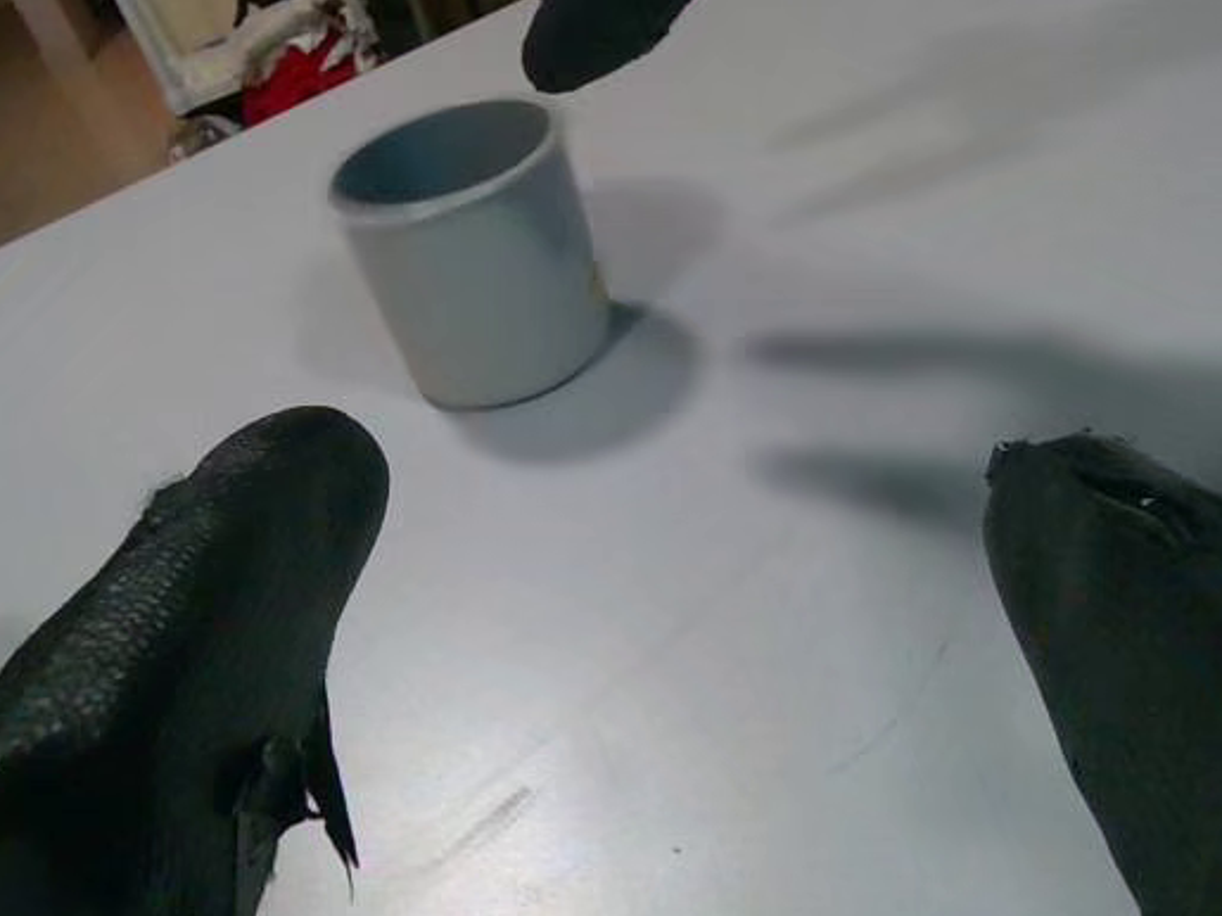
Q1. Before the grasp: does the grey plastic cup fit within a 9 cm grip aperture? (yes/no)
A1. Yes.

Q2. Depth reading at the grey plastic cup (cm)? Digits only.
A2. 27.7

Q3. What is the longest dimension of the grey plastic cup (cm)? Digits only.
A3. 10.6

